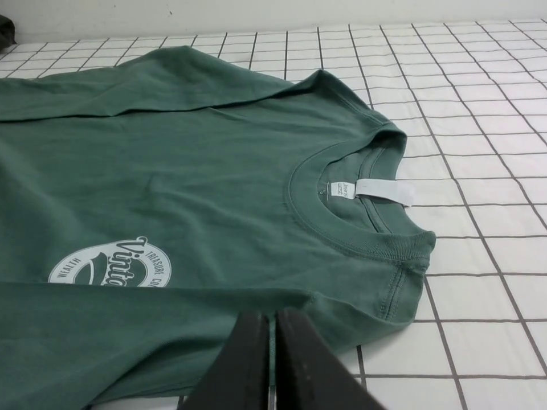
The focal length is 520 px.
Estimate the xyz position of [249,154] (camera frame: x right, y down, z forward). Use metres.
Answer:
(-0.022, -0.048, 0.486)

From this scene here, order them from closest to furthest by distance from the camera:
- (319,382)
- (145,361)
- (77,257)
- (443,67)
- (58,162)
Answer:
1. (319,382)
2. (145,361)
3. (77,257)
4. (58,162)
5. (443,67)

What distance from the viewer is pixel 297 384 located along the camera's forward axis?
0.276 ft

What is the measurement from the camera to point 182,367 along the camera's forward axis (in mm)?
275

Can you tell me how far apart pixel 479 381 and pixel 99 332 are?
211 mm

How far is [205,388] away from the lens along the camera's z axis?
0.082 metres

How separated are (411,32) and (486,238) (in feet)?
1.614

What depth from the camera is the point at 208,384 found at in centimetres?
8.3

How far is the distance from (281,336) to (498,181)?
1.274 feet

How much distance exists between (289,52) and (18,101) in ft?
1.173

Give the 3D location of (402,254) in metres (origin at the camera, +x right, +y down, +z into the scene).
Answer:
(0.088, 0.034, 0.356)

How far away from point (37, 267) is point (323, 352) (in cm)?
31.5

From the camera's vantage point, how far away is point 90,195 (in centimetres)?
43.6

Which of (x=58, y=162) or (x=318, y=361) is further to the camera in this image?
(x=58, y=162)

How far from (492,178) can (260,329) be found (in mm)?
391

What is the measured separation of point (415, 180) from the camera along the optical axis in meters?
0.447

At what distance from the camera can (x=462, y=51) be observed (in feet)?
2.315

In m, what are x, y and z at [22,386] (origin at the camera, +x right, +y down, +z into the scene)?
(-0.133, 0.096, 0.269)

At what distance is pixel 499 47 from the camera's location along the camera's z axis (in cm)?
71.2

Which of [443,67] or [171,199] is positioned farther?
[443,67]

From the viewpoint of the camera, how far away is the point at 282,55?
2.352ft

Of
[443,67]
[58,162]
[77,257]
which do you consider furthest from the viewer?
[443,67]

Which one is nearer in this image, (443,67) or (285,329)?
(285,329)
